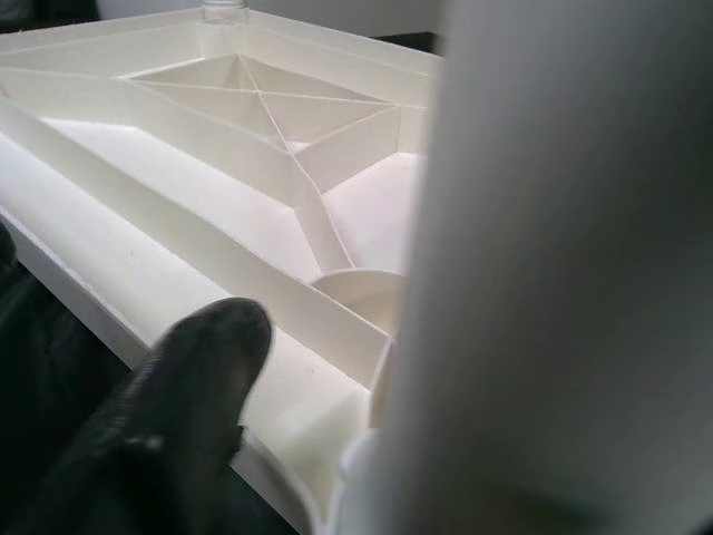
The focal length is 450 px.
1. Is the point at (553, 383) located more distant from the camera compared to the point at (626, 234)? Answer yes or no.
yes
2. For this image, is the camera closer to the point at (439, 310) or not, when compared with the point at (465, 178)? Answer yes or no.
no
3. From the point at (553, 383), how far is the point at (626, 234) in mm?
30
